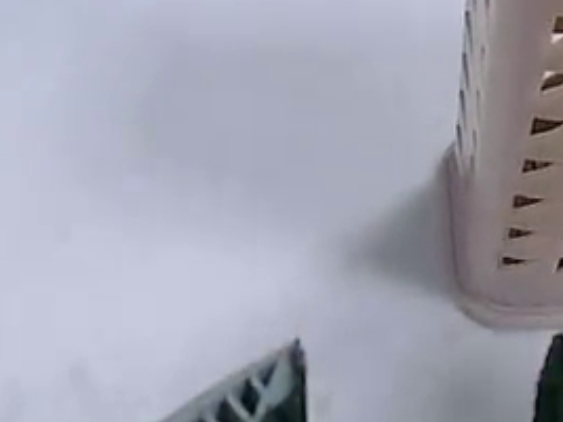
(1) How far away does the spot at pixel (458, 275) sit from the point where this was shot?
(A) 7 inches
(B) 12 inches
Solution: (B) 12 inches
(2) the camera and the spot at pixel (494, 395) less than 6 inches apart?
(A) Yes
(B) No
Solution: (B) No
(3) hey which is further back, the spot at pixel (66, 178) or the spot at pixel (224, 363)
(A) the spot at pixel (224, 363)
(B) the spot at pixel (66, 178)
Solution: (B) the spot at pixel (66, 178)
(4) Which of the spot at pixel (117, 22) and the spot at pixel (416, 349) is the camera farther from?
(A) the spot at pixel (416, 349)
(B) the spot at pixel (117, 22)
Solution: (B) the spot at pixel (117, 22)
